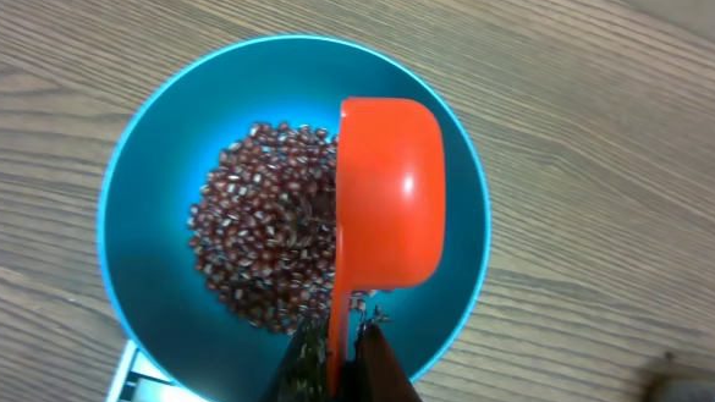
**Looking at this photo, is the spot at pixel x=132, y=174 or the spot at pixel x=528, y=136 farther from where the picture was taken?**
the spot at pixel x=528, y=136

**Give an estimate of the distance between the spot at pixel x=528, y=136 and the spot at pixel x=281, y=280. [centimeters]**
21.8 centimetres

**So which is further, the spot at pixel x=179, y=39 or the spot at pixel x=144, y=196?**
the spot at pixel x=179, y=39

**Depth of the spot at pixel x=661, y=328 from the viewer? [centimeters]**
30.2 centimetres

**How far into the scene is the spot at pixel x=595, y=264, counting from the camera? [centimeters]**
30.0 centimetres

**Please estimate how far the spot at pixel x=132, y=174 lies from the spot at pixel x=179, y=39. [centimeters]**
15.0 centimetres

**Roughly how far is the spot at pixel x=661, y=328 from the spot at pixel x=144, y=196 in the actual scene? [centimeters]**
36.3 centimetres

